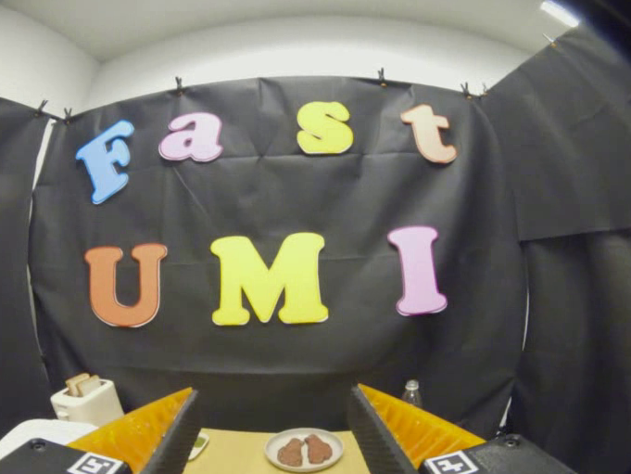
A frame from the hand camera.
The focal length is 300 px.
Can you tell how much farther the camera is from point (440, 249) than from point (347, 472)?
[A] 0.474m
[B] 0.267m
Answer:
[A]
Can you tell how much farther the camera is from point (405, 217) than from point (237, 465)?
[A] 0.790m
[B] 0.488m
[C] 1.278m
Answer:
[B]
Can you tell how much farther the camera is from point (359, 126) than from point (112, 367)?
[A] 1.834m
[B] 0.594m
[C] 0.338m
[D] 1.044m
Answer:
[C]
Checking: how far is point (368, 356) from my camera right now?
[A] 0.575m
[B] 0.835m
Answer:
[B]
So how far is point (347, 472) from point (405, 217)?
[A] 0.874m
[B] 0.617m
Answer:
[A]
